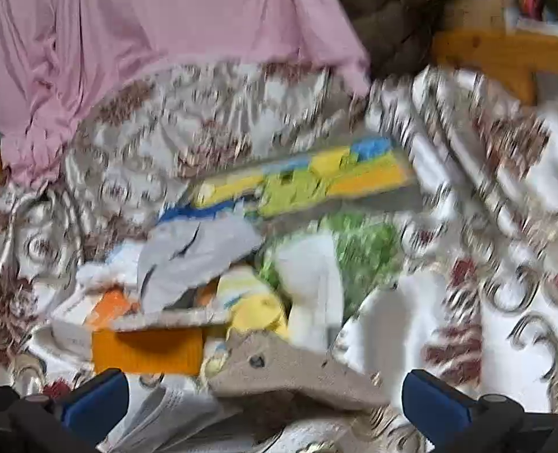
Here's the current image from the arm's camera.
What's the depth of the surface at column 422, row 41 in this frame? 0.871 metres
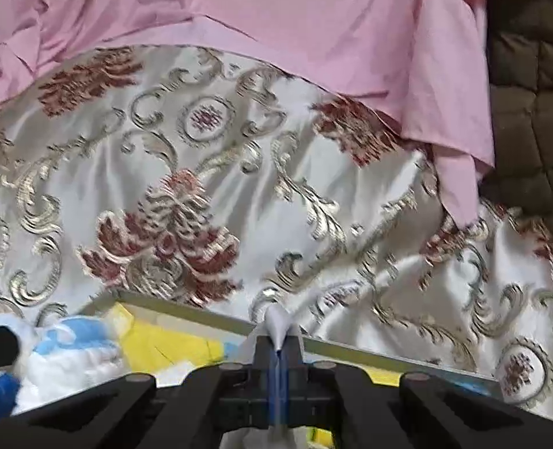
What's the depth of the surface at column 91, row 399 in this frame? 0.077 metres
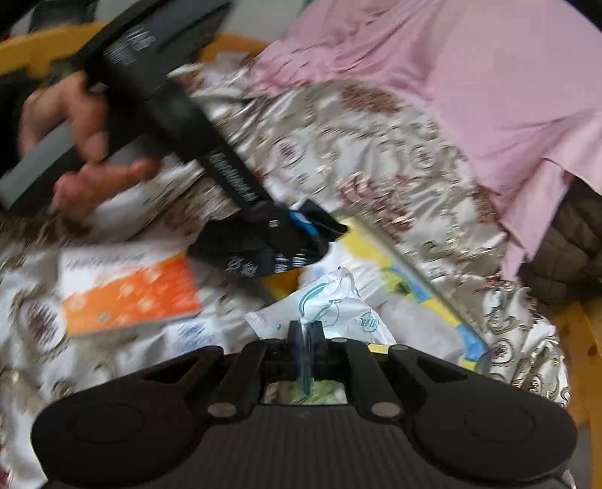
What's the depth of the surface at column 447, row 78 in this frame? 0.682 metres
